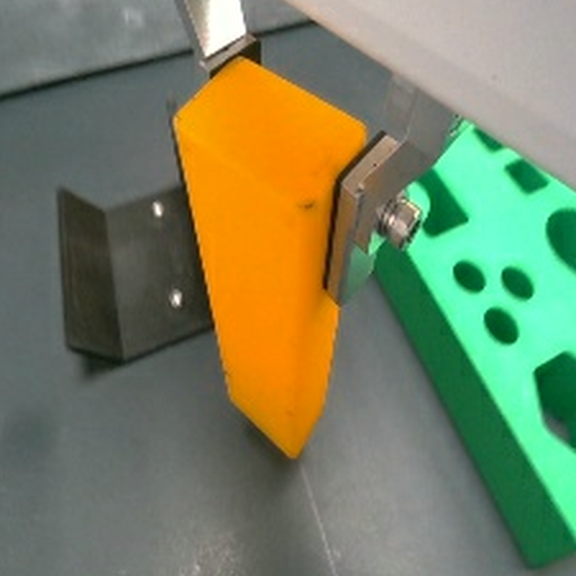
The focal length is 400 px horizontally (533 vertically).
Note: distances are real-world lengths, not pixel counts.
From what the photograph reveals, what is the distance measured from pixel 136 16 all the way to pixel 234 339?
0.385 m

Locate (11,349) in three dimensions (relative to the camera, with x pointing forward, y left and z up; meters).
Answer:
(0.290, 0.210, -0.035)

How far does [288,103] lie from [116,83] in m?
0.387

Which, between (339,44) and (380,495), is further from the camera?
(339,44)

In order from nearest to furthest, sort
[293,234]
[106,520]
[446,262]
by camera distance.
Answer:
[293,234], [106,520], [446,262]

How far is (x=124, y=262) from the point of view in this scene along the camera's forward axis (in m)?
0.321

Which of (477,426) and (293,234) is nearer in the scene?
(293,234)

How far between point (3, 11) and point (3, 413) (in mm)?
336

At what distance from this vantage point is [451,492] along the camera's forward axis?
25.7cm

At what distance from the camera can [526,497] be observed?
0.749ft

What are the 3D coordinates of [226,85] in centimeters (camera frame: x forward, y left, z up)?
(13.6, 2.1, 5.2)

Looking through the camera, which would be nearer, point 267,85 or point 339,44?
point 267,85

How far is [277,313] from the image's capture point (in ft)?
0.502

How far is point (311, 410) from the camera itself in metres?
0.226

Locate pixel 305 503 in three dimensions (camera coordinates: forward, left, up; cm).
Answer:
(25.1, -1.1, -10.2)

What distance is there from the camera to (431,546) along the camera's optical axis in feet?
0.796

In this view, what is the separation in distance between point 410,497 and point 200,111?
0.218 metres

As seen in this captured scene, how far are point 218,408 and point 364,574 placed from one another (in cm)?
12.1

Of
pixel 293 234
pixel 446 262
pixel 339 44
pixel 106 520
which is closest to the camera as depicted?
pixel 293 234

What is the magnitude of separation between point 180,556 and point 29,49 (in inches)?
16.74

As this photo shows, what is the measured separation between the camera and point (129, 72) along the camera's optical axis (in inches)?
17.70

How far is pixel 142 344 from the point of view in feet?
0.948

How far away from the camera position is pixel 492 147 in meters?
0.370
